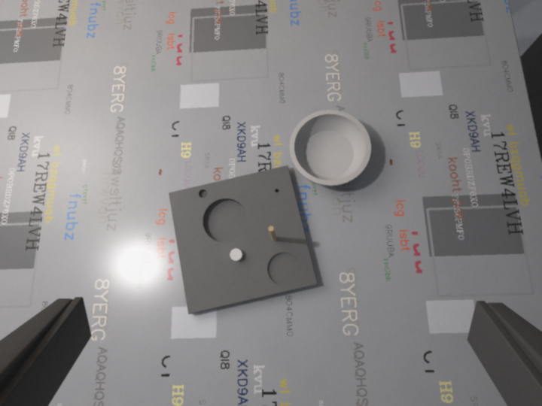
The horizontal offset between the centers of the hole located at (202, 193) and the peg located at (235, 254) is 8 cm.
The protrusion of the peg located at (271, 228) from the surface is 5 cm.
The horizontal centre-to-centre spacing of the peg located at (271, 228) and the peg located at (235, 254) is 4 cm.
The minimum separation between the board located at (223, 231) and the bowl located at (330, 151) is 1 cm.
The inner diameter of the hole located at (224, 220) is 5 cm.
